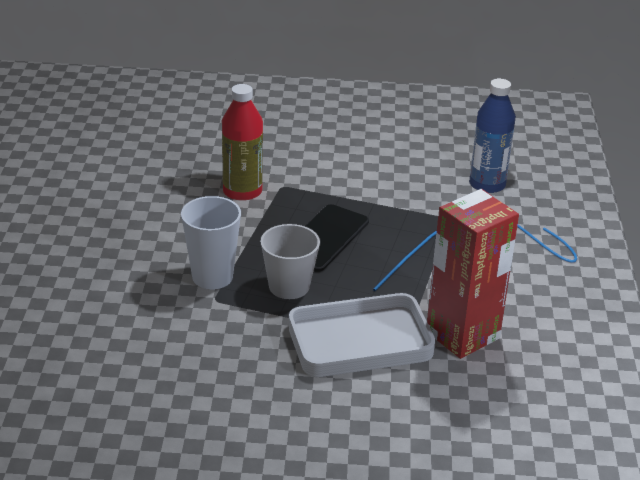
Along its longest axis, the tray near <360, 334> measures 0.2 m.
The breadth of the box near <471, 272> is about 0.1 m.
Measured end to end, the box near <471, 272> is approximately 0.2 m.
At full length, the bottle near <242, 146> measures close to 0.2 m.
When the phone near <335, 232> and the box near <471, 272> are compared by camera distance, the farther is the phone.
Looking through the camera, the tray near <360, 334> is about 1.6 m away.
